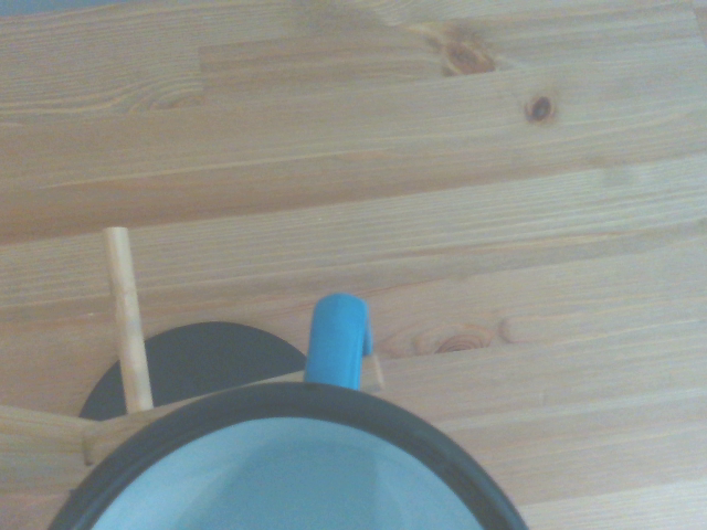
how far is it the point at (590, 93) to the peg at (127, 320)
335 millimetres
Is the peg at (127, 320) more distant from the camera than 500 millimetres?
no
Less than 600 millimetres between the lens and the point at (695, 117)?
yes
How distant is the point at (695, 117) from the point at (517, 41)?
129 millimetres
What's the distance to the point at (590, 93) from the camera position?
455 millimetres
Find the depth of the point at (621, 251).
427 millimetres
